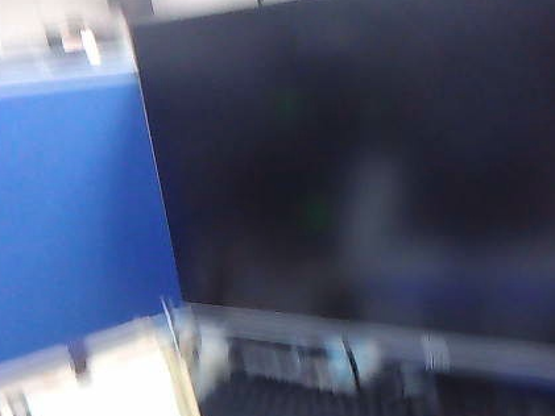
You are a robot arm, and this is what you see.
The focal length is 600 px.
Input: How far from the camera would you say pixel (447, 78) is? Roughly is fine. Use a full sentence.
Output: The camera sees pixel (447, 78) at a depth of 48 cm.
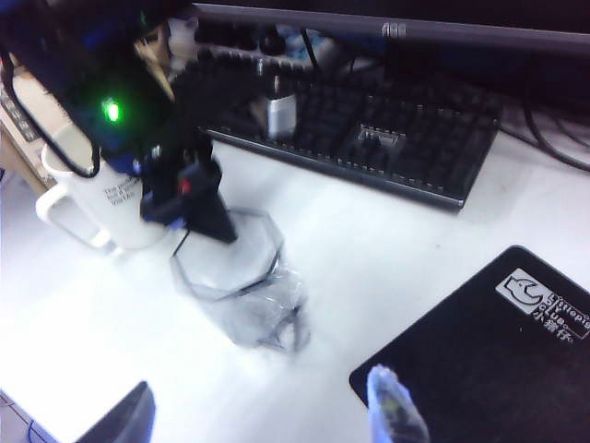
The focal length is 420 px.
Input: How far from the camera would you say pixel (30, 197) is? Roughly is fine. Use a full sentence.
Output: The camera sees pixel (30, 197) at a depth of 53 cm.
